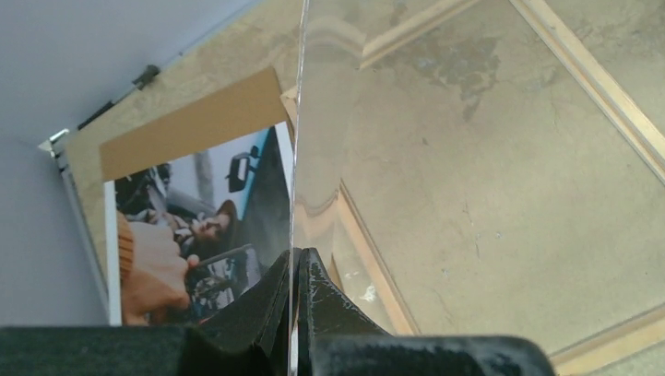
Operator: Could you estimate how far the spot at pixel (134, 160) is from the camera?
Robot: 584 millimetres.
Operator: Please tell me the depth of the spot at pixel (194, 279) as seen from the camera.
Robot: 507 millimetres.
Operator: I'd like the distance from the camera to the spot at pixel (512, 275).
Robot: 425 millimetres.
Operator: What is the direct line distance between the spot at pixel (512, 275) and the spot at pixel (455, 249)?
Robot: 63 millimetres.
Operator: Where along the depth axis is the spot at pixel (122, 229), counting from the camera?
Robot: 555 millimetres.
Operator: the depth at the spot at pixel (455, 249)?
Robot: 446 millimetres.
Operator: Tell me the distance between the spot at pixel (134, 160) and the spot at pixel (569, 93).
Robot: 586 millimetres.
